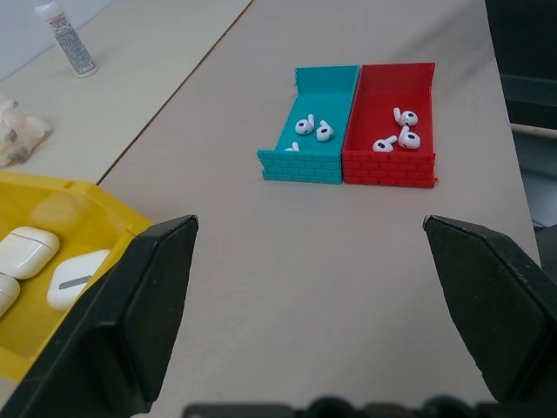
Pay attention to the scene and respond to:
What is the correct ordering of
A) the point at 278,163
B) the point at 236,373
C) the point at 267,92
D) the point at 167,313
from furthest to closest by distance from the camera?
the point at 267,92, the point at 278,163, the point at 236,373, the point at 167,313

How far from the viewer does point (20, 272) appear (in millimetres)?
270

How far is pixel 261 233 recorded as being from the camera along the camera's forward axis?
27.0 centimetres

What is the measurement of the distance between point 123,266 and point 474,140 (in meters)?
0.32

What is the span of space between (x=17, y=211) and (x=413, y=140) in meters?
0.34

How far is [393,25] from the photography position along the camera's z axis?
1.562 feet

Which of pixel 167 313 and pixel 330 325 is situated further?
pixel 330 325

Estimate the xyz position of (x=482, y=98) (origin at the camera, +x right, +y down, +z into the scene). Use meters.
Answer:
(0.205, -0.111, 0.333)

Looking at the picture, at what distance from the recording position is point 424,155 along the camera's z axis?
24.9cm

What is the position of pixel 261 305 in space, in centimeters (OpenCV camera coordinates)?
(-0.9, 6.3, 23.1)

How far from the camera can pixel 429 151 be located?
0.29m

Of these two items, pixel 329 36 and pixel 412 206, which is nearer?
pixel 412 206

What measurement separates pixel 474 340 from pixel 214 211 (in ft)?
0.79

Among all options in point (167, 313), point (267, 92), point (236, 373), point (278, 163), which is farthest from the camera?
point (267, 92)

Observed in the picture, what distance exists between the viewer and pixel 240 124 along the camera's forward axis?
37.6 centimetres

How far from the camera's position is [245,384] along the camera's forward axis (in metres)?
0.20

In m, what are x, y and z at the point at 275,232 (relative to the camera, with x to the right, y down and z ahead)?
(0.000, 0.017, 0.268)

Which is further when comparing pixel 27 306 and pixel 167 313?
pixel 27 306

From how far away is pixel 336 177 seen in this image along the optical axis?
286 mm

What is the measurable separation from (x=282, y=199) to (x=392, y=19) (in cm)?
37.3

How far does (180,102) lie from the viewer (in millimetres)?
437

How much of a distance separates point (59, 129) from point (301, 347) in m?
0.43

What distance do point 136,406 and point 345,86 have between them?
0.37 meters
